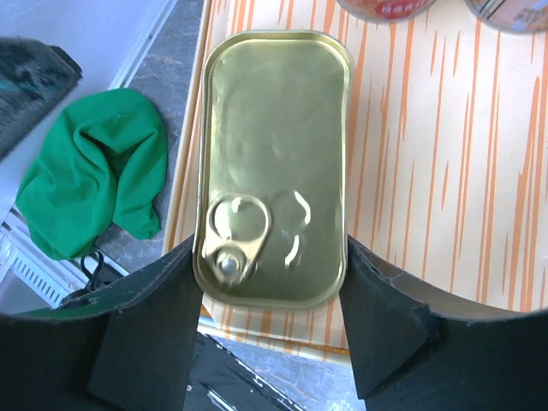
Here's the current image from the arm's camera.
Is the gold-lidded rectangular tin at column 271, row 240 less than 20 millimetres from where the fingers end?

no

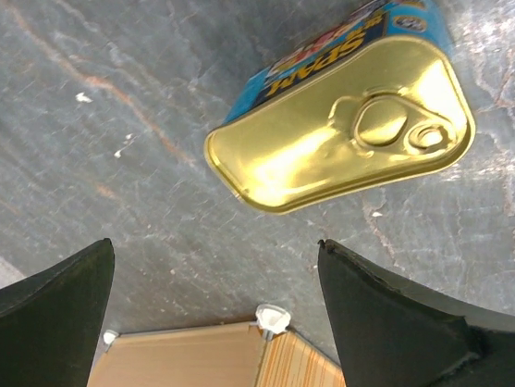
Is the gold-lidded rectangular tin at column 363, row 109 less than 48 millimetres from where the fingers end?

no

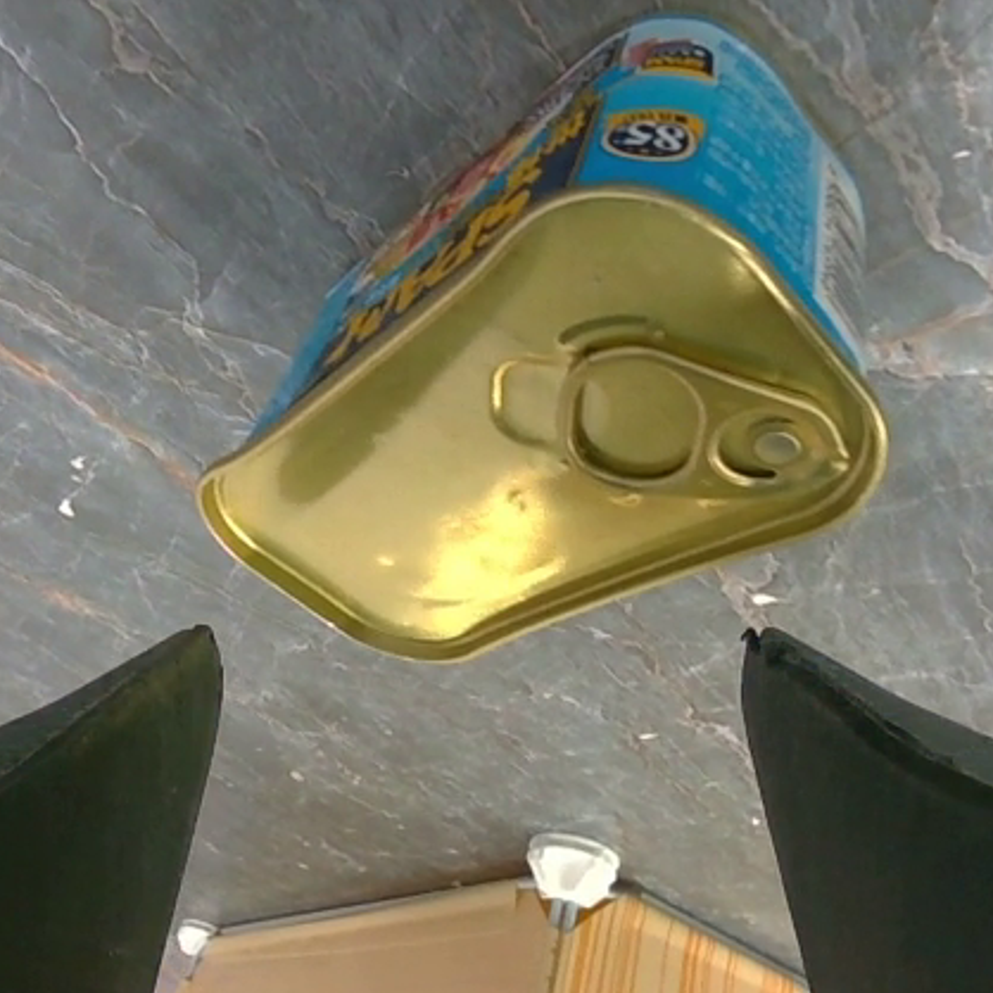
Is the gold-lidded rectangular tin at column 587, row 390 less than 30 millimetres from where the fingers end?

no

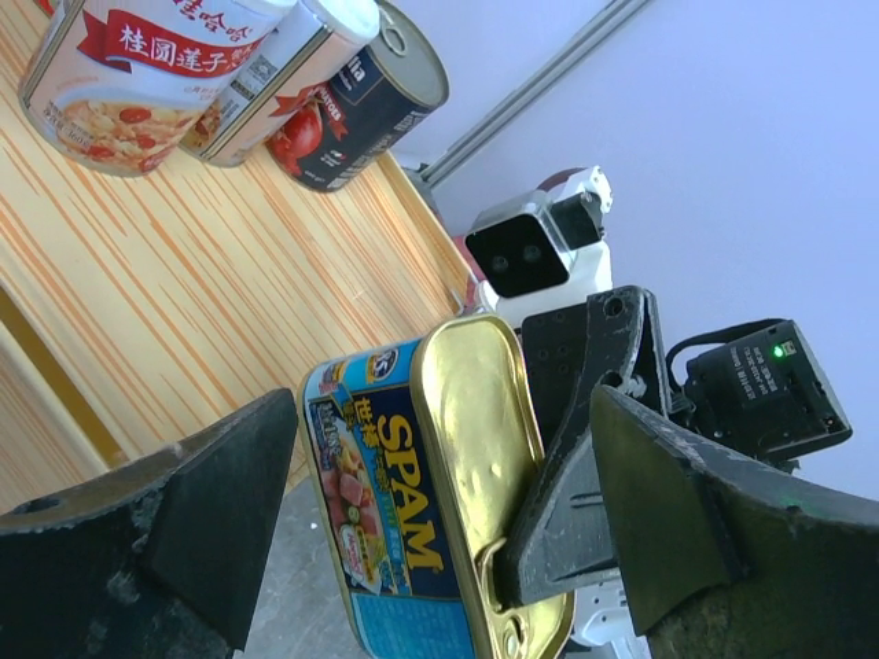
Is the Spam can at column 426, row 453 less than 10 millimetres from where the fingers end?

no

